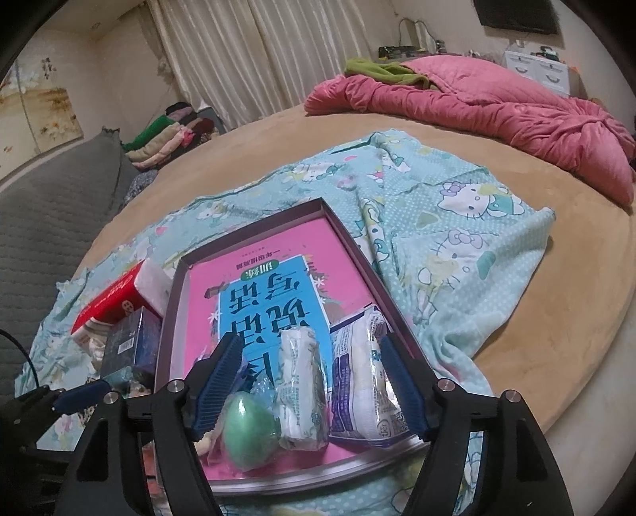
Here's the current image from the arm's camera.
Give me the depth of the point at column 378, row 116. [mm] 683 mm.
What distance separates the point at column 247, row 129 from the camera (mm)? 1254 mm.
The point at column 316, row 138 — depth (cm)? 65.7 cm.
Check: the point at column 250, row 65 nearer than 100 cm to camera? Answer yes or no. No.
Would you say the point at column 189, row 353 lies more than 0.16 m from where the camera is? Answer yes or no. Yes.
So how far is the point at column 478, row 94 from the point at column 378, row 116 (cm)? 35.8 cm.
